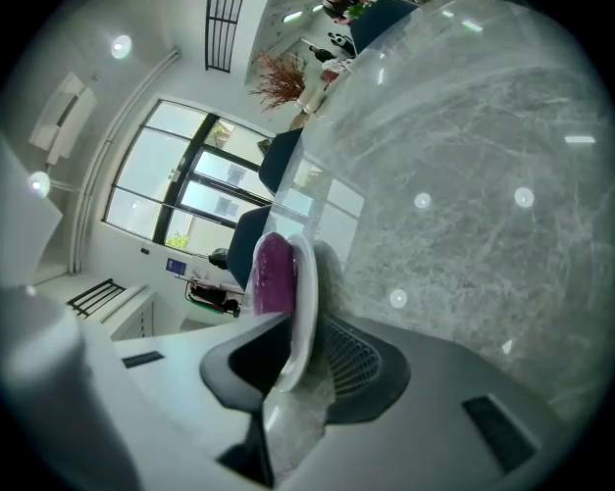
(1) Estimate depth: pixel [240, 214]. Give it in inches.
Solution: 131.8
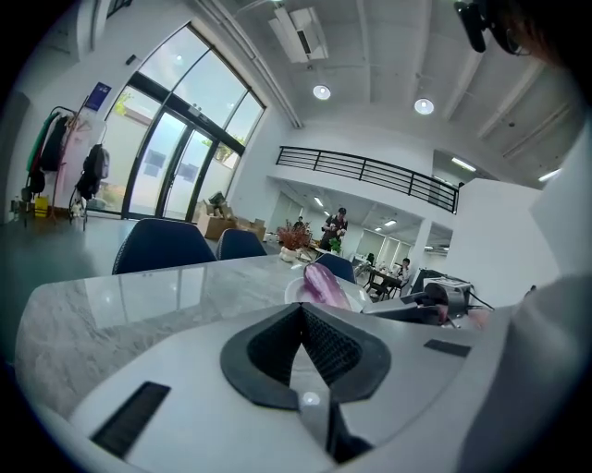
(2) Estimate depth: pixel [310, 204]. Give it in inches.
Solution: 287.8
